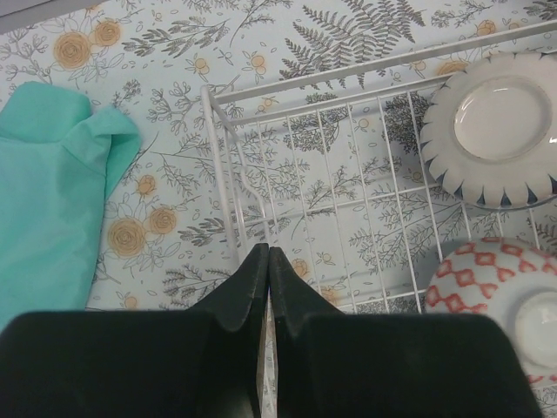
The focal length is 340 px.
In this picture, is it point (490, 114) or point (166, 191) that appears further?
point (166, 191)

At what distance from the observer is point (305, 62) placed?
33.7cm

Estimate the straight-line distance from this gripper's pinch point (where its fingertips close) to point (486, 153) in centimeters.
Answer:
16.8

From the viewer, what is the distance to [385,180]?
0.329 m

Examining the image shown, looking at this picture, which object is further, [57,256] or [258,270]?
[57,256]

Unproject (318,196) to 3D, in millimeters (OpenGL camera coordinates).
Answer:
(45, 15, -333)

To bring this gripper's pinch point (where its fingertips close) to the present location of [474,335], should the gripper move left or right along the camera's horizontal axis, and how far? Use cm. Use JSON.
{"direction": "right", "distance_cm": 2.1}

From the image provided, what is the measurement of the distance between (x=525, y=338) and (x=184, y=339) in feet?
0.915

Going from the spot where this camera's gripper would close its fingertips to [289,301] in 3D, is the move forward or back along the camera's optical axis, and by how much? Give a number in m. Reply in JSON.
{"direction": "back", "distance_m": 0.064}

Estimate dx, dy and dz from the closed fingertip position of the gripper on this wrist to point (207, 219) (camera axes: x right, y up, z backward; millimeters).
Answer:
(-62, 11, -189)

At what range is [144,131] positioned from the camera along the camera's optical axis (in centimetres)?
34.4

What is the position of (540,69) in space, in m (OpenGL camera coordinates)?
(0.168, 0.089, -0.211)

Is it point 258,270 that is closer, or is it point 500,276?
point 258,270

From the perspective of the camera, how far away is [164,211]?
34.1 centimetres

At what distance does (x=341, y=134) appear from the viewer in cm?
33.3

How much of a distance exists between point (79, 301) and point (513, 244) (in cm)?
37.7

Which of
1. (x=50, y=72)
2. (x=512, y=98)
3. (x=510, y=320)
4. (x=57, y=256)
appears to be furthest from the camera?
(x=50, y=72)

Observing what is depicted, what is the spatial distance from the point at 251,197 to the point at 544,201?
0.773ft

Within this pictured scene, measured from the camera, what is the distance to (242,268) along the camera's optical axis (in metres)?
0.112

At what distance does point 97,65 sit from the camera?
34.9cm

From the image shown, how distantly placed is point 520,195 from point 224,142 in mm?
233

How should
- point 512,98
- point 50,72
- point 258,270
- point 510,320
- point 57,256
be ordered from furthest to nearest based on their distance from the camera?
1. point 50,72
2. point 57,256
3. point 510,320
4. point 512,98
5. point 258,270

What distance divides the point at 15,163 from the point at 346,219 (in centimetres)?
30.5

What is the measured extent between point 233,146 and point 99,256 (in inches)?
6.89

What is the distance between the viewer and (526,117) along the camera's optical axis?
209 mm

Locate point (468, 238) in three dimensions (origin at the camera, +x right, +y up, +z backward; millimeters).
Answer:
(188, -25, -324)

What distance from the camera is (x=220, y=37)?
1.122ft
